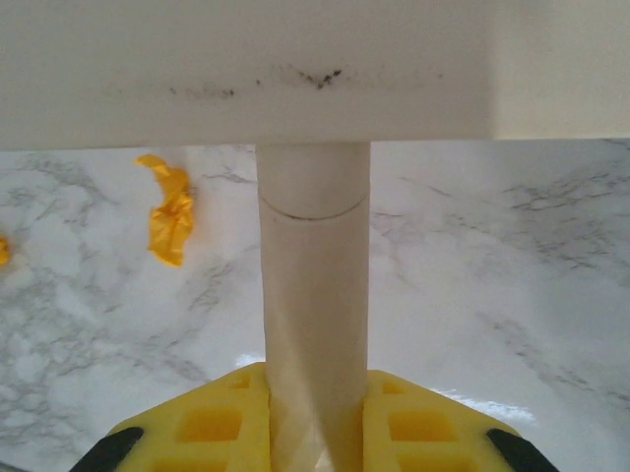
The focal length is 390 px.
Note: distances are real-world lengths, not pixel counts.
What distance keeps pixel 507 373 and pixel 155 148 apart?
230 mm

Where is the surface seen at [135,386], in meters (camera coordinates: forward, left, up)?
(0.256, 0.119, -0.098)

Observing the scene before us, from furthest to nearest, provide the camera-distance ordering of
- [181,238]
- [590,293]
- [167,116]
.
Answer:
[181,238], [590,293], [167,116]

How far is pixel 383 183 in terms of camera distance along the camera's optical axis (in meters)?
0.19

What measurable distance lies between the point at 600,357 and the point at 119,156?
0.926ft

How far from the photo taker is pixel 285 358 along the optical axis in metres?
0.07

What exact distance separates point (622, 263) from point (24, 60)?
0.662 ft

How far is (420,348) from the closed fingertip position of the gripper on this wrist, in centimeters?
11.1

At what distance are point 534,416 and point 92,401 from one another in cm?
27.7

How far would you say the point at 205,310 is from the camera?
0.763 feet

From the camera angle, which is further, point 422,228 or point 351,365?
point 422,228

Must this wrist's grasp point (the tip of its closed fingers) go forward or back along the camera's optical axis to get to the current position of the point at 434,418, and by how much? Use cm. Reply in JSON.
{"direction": "back", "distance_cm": 2.1}

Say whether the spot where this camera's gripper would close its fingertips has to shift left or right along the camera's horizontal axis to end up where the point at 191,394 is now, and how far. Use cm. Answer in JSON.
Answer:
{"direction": "left", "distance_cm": 2.5}

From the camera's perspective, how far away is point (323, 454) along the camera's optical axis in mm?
71

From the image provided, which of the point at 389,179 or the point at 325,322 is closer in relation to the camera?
the point at 325,322

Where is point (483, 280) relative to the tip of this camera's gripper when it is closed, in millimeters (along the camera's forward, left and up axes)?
(85, -77, 17)

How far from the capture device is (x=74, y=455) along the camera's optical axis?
11.04 inches

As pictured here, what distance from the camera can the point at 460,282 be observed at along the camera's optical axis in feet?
0.60

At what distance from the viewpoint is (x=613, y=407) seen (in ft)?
0.54

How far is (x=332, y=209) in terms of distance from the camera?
0.06 metres

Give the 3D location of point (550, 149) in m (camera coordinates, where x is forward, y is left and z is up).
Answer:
(0.166, -0.102, 0.039)

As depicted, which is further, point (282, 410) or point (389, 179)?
point (389, 179)

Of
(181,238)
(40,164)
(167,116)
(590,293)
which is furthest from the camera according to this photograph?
(40,164)

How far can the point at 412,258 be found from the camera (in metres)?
0.19

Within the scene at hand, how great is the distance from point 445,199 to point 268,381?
0.13 metres

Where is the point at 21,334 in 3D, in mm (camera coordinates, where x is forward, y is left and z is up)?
(293, 224, -73)
